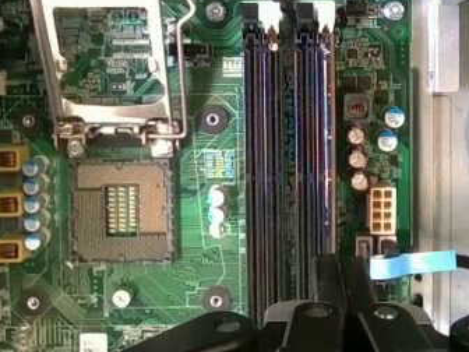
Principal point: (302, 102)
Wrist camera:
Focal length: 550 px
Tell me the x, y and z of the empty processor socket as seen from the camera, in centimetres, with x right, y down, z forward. -7.6, 4.5, 22.4
